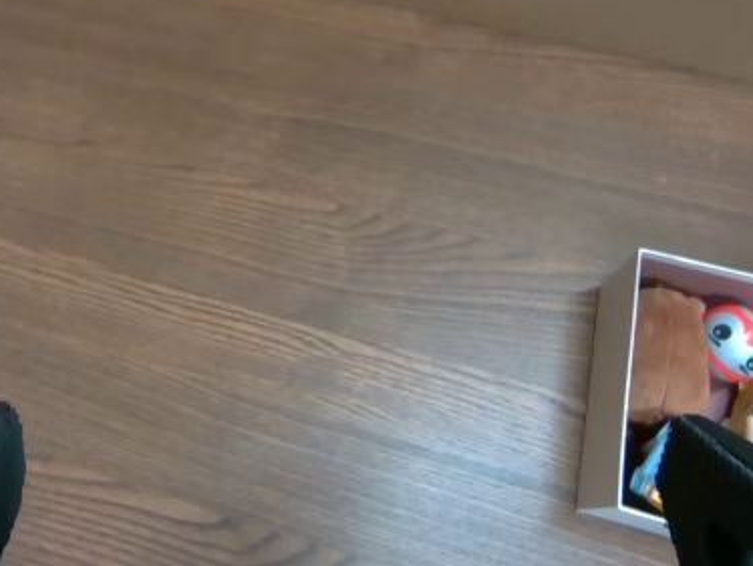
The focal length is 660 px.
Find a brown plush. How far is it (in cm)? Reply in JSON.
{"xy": [669, 365], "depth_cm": 47.5}
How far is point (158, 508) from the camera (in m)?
0.507
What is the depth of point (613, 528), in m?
0.502
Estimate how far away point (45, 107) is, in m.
0.675
